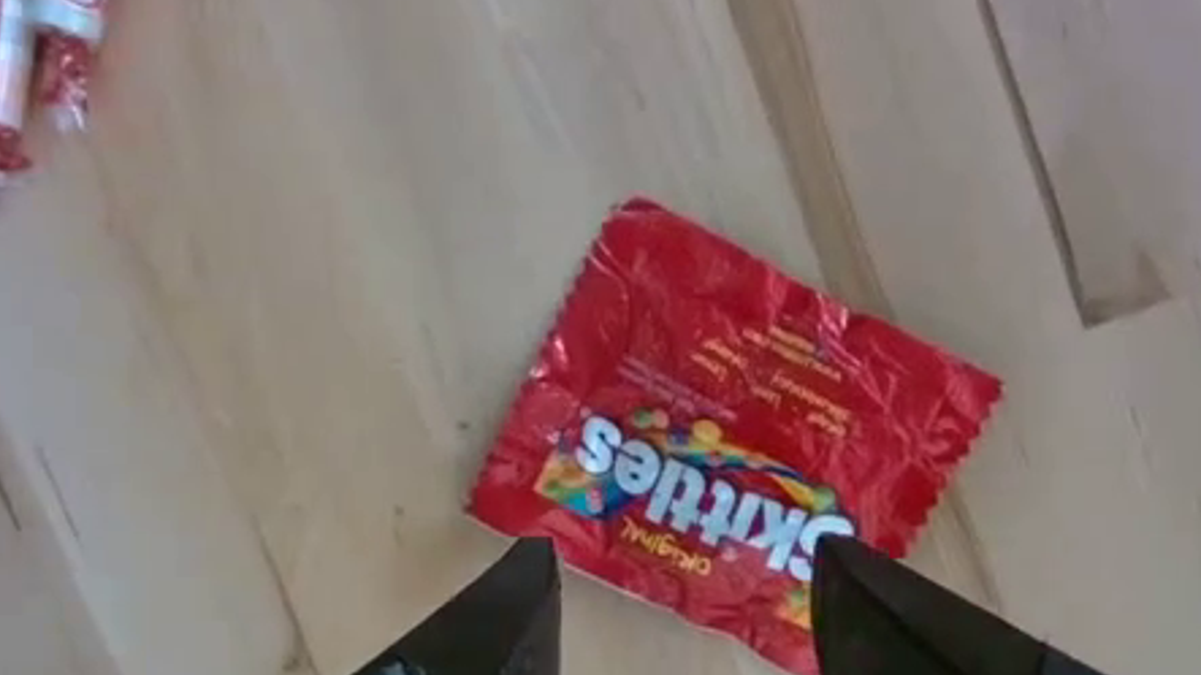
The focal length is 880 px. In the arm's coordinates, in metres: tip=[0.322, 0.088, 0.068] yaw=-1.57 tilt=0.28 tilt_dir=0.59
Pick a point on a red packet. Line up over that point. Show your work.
Red packet: at (741, 424)
Where the gripper would land: (733, 484)
Offset right in the picture ≈ 0.001 m
Offset up in the picture ≈ 0.012 m
Picture right, in the arm's axes = (cos(yaw), sin(yaw)) = (cos(-1.57), sin(-1.57)) = (0.001, -1.000)
Picture up, in the arm's axes = (-sin(yaw), cos(yaw)) = (1.000, 0.001)
Move = offset right * picture right + offset up * picture up = 0.001 * (0.001, -1.000) + 0.012 * (1.000, 0.001) = (0.012, -0.001) m
Target = tip + move = (0.322, 0.088) + (0.012, -0.001) = (0.334, 0.087) m
Length of the move = sqrt(0.012^2 + (-0.001)^2) = 0.012 m
Lined up before the move (within 0.02 m)? 0.012 < 0.02, so yes
